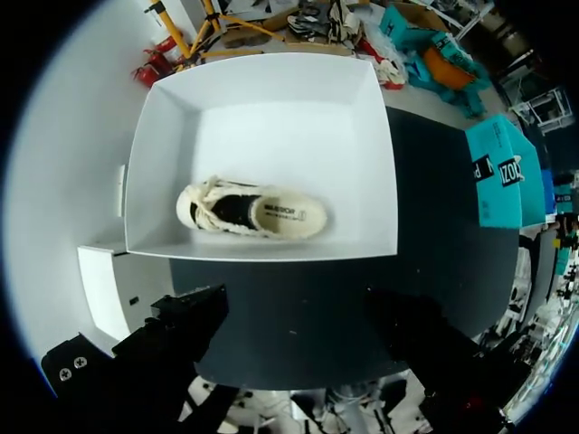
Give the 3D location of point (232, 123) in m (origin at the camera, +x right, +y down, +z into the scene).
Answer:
(-0.128, -0.202, 0.338)

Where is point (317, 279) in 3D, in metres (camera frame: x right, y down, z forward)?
(0.043, 0.107, 0.344)

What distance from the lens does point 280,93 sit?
12.29 inches

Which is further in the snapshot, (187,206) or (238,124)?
(238,124)

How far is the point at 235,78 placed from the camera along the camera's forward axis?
0.253 metres

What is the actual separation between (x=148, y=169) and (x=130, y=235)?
0.388 ft

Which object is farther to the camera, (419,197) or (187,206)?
(419,197)

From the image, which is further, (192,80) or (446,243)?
(446,243)

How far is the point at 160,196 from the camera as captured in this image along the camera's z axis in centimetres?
29.3

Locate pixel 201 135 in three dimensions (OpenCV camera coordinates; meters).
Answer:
(-0.197, -0.183, 0.337)

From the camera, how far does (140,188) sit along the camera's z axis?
0.779 feet

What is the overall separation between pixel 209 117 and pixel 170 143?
0.332 ft

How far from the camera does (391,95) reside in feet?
2.987

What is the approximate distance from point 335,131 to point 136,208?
387 millimetres

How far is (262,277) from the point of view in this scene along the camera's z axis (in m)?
0.343

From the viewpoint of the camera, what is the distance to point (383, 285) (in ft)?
1.137

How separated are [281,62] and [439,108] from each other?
1.365 metres

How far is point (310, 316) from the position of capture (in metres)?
0.345

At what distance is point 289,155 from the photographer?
34.0 centimetres

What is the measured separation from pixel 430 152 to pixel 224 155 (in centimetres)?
45.6
